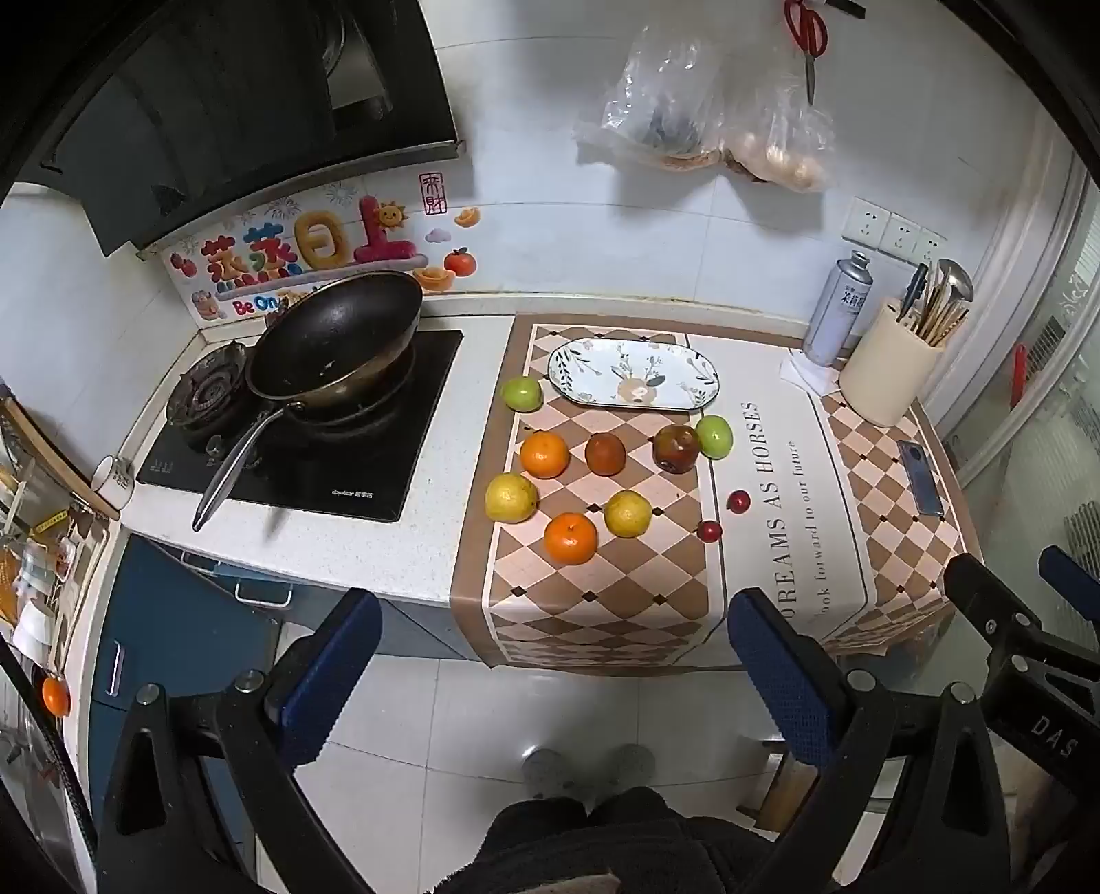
Roughly how far is the patterned white oval tray near column 590, row 371 from the black cooktop near column 357, row 476 in the actual scene?

About 41.2 cm.

Sanity check: how long is the patterned white oval tray near column 590, row 371 really?

About 28.4 cm.

How far does the camera sit from the black cooktop near column 357, row 476?

About 58.5 cm.

